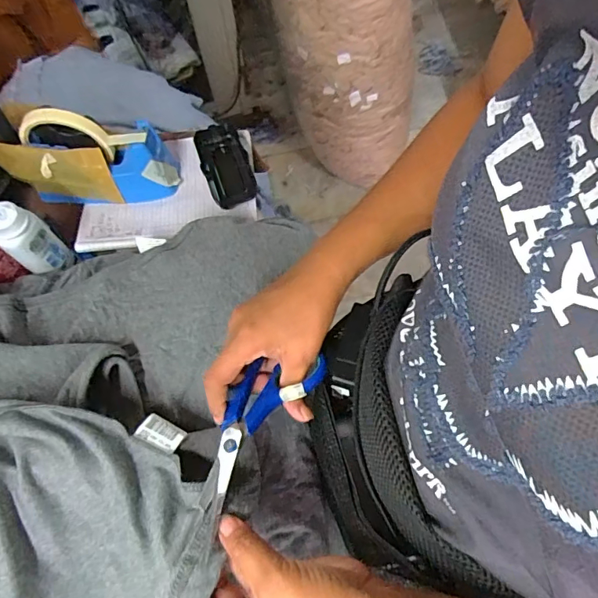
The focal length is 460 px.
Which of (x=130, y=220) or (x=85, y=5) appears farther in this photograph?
(x=85, y=5)

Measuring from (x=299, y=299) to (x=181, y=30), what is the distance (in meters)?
1.790

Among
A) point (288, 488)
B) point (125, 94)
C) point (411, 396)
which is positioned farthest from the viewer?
point (125, 94)

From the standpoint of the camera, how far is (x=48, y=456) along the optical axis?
33.3 centimetres

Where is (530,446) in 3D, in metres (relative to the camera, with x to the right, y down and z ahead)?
(0.090, 0.057, 0.174)

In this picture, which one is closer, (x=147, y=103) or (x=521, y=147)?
(x=521, y=147)

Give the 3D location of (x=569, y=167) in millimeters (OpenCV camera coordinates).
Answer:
(99, -48, 169)

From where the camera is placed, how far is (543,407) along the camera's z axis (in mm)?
170

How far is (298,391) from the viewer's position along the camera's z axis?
1.148ft

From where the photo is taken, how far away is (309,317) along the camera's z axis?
351 mm

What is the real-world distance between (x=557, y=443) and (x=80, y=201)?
56.4cm

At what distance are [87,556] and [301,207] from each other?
1357 millimetres

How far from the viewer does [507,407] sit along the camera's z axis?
184mm

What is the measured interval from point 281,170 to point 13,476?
4.797 feet

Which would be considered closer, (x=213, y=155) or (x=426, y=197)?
(x=426, y=197)

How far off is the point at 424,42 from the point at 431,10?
0.127 metres

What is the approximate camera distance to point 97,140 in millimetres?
511

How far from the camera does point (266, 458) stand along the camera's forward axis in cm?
39.0

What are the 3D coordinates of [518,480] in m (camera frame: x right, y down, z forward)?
(0.091, 0.075, 0.185)

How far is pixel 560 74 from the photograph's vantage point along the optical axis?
0.587ft

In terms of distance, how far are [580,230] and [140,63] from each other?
1.717 meters

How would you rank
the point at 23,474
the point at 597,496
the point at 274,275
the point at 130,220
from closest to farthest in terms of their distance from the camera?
1. the point at 597,496
2. the point at 23,474
3. the point at 274,275
4. the point at 130,220

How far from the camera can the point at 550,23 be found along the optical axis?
0.612 feet
